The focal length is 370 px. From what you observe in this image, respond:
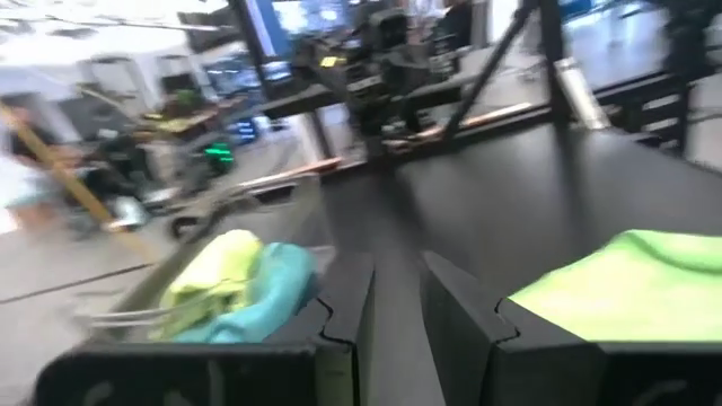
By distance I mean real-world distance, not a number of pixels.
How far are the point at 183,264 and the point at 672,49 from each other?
0.960 m

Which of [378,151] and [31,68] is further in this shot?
[31,68]

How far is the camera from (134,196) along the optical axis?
4.537 m

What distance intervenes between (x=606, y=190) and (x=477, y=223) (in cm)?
15.4

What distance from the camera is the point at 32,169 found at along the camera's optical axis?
4456mm

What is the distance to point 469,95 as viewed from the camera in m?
0.719

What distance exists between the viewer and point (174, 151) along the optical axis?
4.910 metres

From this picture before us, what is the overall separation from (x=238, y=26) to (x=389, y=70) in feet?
2.984

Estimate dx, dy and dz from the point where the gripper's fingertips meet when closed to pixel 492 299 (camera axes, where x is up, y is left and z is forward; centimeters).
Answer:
(0.0, -1.6, -3.6)

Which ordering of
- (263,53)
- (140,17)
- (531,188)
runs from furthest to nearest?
(140,17)
(263,53)
(531,188)

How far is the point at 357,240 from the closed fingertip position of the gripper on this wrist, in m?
0.408

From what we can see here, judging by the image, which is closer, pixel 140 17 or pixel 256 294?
pixel 256 294

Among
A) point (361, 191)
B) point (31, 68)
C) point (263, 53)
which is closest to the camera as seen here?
point (361, 191)

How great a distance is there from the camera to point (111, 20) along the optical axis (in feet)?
15.758

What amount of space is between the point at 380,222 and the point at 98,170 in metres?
4.978

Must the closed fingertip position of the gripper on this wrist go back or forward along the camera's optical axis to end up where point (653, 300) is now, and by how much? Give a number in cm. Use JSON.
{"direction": "forward", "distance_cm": 16.0}

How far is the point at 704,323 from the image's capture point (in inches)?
9.58

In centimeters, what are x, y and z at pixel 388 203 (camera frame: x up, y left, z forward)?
(0.5, -4.0, 59.4)

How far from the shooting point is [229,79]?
547.6 cm

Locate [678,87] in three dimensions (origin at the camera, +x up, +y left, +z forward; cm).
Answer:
(22.6, -59.4, 68.3)

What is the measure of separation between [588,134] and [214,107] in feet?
18.127

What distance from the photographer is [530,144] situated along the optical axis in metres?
0.629

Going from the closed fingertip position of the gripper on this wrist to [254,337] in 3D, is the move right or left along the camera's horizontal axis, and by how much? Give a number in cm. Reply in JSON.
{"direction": "left", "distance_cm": 11.0}

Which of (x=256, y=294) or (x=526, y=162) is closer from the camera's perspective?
(x=256, y=294)

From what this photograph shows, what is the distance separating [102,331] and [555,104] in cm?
78.5

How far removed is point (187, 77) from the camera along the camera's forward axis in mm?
5146

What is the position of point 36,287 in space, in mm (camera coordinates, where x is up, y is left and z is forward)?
(-736, 3001, 3313)
